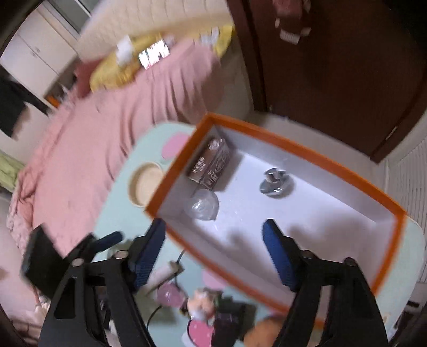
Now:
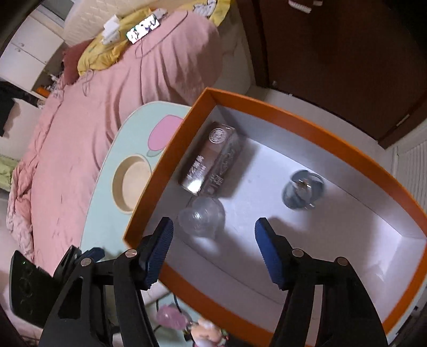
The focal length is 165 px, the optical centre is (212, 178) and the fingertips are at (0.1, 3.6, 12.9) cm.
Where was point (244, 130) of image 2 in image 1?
[233, 144]
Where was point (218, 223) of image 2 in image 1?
[213, 210]
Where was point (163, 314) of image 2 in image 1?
[163, 293]
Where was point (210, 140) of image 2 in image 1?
[209, 147]
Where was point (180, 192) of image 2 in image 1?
[188, 181]
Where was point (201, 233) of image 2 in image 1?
[200, 217]
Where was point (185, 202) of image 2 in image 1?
[191, 192]
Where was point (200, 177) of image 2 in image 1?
[201, 171]
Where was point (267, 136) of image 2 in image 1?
[251, 147]
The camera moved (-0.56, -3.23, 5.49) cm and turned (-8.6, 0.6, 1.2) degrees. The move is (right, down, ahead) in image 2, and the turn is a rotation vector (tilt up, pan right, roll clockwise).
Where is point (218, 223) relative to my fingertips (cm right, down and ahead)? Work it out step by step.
Match in image 1: (213, 210)
Lens distortion: small
Without the rotation = (213, 210) rotated by (8.6, -0.6, -1.2) degrees = (212, 185)
Shift in y = 185 - 223 = -38 px
Pixels from centre = 185 - 178 = 7 px
Depth = (focal length * move down - pixels from centre * move ahead) / shift = (165 * (-3.23) - 7 * 5.49) / (-38) = (-532.95 - 38.43) / (-38) = -571.38 / (-38) = 15.0 cm
Right of the camera = (x - centre x) * depth / focal length = (218 - 212) * 15.0 / 165 = 0.5 cm
Down from the camera = (y - centre y) * depth / focal length = (223 - 178) * 15.0 / 165 = 4.1 cm
Offset = (right, down, depth) - fingertips = (0.5, 4.1, 15.0) - (0.1, 3.6, 12.9) = (0.4, 0.5, 2.1) cm
Between the fingers? no
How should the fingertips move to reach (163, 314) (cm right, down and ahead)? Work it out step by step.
Match in image 1: (163, 293)
Lens distortion: too large to triangulate
Estimated depth: about 13.3 cm
Right of the camera: about -5.6 cm
Down from the camera: about 15.3 cm
Offset = (right, down, depth) - fingertips = (-5.6, 15.3, 13.3) - (0.1, 3.6, 12.9) = (-5.7, 11.7, 0.4) cm
Between the fingers? no
